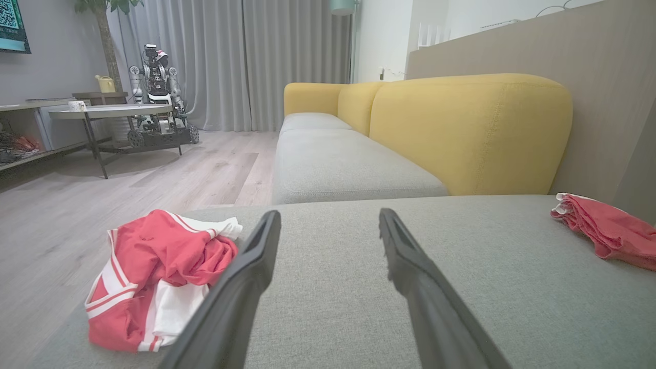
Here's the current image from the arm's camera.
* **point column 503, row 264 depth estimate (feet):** 1
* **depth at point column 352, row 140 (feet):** 4
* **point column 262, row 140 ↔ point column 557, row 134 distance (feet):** 10
